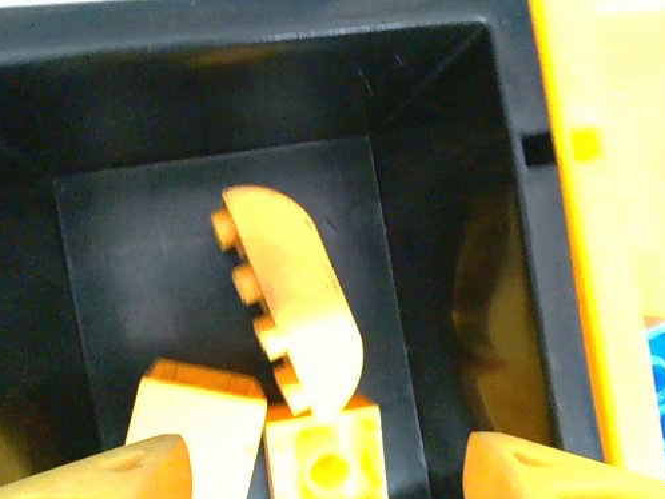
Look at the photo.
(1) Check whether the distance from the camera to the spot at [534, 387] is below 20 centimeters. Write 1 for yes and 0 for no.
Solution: 1
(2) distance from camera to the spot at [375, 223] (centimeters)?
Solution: 17.1 centimeters
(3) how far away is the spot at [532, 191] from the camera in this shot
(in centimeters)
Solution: 10.0 centimeters
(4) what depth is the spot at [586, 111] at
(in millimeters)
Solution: 101 millimeters
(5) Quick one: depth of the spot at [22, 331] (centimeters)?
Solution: 11.1 centimeters
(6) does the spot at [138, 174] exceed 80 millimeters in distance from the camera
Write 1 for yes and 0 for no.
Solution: 1
